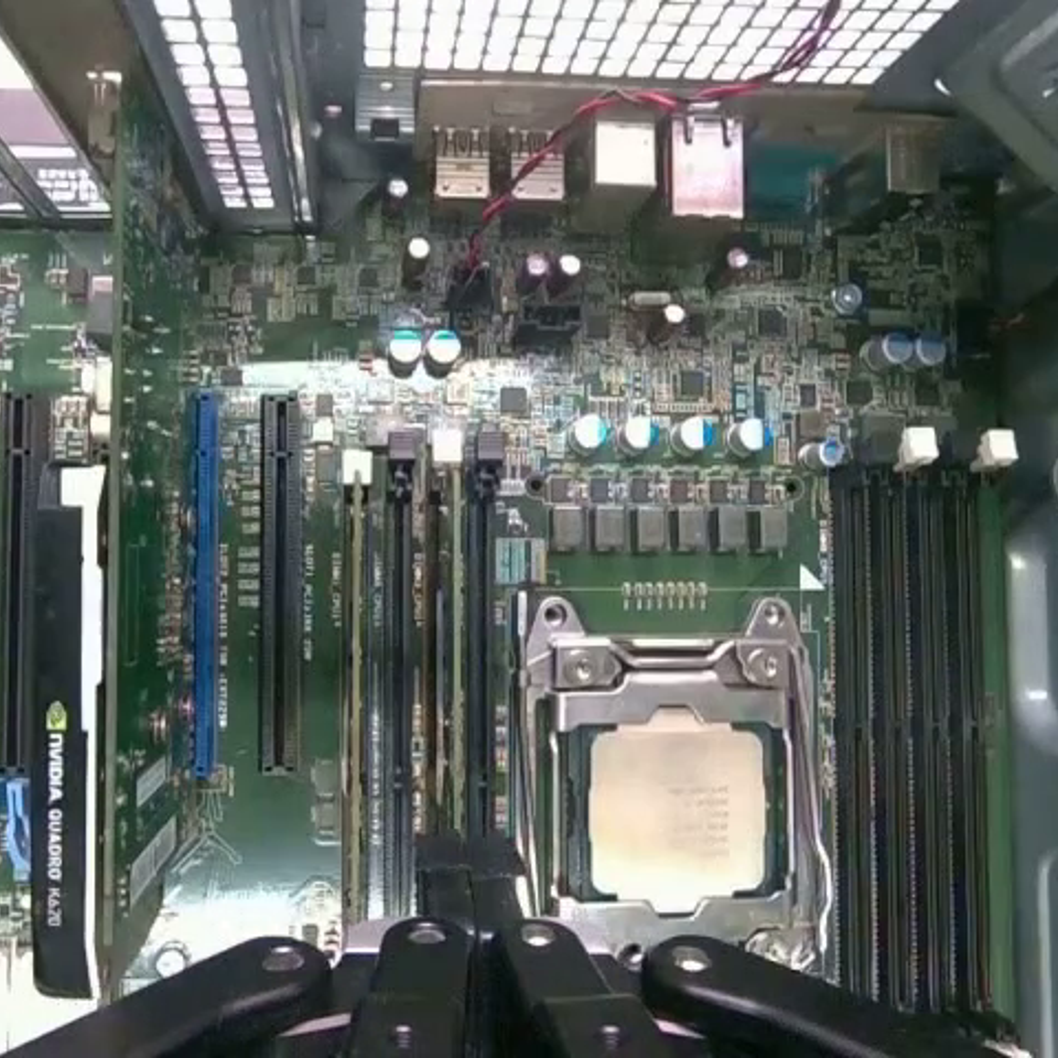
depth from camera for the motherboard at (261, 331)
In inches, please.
8.5 in
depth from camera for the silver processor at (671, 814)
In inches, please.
8.2 in
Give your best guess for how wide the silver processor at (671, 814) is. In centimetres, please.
4.4 cm
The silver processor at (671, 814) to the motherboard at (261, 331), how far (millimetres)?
155 mm
